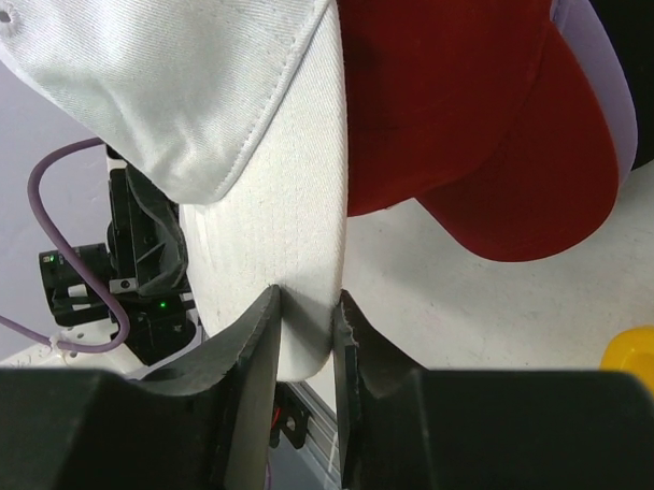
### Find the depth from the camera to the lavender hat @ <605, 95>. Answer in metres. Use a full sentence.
The distance between the lens and the lavender hat @ <605, 95> is 0.167m.

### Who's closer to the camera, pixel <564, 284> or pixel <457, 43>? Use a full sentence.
Of pixel <457, 43> and pixel <564, 284>, the one nearer the lens is pixel <457, 43>.

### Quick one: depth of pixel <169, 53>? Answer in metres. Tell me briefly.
From the lens, pixel <169, 53> is about 0.121m away.

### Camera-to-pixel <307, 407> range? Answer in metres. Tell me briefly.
Pixel <307, 407> sits 0.578m from the camera.

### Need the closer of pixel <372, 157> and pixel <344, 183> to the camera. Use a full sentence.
Comparing pixel <372, 157> and pixel <344, 183>, the smaller distance from the camera belongs to pixel <344, 183>.

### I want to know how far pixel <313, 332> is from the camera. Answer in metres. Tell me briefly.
The z-distance from the camera to pixel <313, 332> is 0.146m.

